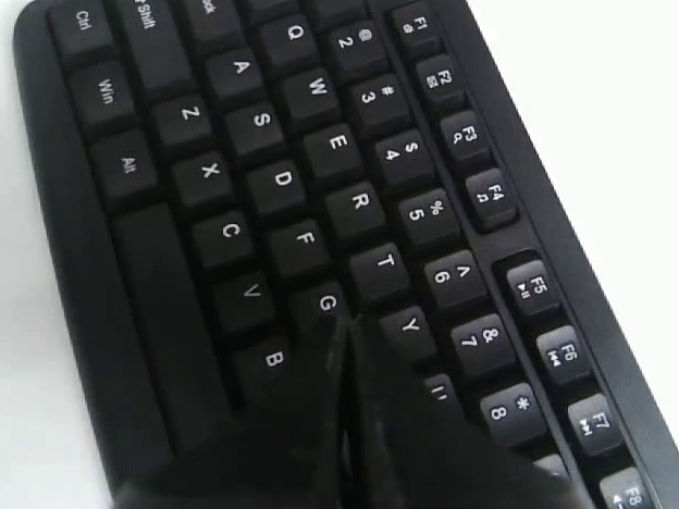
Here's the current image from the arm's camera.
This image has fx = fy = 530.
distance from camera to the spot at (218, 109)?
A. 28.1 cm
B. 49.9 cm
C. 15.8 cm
C
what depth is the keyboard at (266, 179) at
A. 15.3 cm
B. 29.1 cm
A
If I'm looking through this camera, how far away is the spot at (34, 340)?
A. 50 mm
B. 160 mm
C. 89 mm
B
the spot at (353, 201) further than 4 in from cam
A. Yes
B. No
A
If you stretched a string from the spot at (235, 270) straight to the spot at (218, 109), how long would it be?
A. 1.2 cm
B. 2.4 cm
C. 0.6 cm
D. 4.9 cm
D
